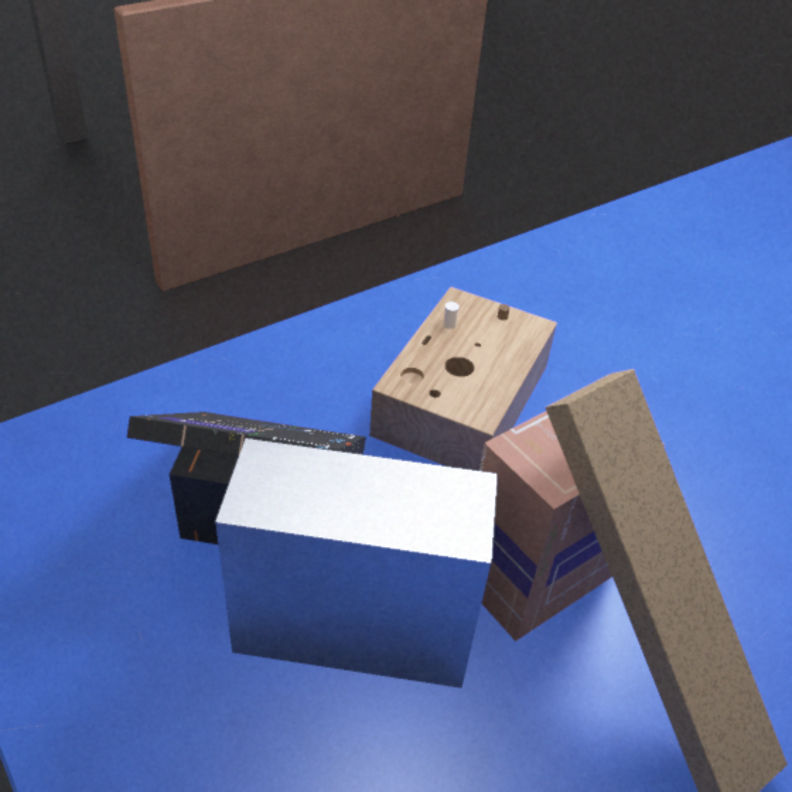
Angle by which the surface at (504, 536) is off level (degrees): 90°
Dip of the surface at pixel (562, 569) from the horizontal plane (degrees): 90°
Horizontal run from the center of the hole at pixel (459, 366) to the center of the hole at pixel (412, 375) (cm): 4 cm
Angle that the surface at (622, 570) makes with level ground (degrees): 90°
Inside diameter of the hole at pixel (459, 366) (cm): 2 cm
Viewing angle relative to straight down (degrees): 47°
